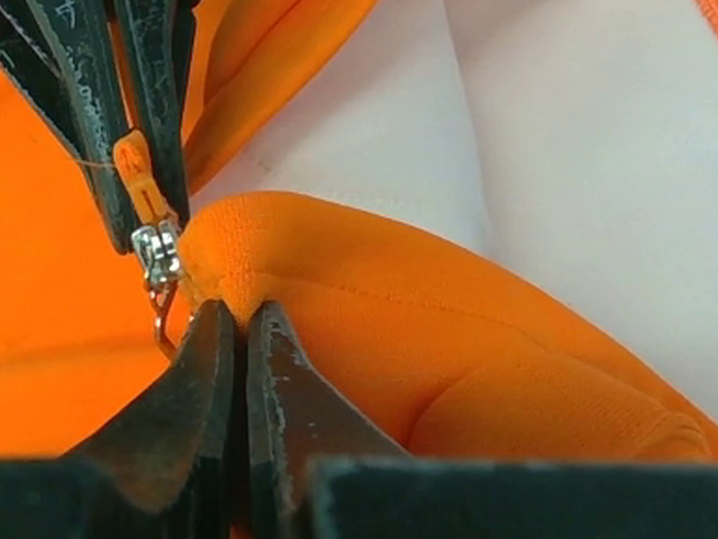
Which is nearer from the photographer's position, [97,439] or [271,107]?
[97,439]

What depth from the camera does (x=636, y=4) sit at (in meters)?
0.360

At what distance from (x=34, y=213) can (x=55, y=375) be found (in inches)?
2.90

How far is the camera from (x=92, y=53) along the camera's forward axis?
162 millimetres

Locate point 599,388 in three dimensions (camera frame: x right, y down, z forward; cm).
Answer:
(4.9, 2.4, 17.7)

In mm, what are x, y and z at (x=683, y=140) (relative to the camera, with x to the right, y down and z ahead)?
(126, -51, 336)

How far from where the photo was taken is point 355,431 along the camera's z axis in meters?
0.089

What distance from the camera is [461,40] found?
35.2 cm

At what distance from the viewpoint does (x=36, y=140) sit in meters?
0.323

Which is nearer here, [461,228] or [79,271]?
[461,228]

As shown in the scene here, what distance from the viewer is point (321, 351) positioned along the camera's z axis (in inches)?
5.97

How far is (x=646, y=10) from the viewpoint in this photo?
35.9 centimetres

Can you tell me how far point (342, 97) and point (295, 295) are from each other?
0.520 feet

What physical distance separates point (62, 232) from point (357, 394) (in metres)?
0.196

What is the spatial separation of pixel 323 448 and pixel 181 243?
0.076 metres

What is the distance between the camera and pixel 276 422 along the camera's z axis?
0.089 meters

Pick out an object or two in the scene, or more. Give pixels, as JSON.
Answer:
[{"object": "slider", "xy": [157, 252]}]

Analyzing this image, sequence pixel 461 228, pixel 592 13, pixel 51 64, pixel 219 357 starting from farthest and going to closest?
pixel 592 13 → pixel 461 228 → pixel 51 64 → pixel 219 357
